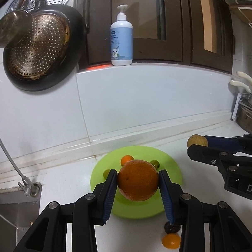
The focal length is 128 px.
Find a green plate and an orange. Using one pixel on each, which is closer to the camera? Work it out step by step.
Green plate: at (172, 165), depth ≈ 31.7 cm
Orange: at (138, 179), depth ≈ 10.5 cm
Comparison: 10.5 < 31.7
Closer to the camera: orange
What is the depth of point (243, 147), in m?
0.112
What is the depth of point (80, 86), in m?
0.271
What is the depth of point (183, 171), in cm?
32.0
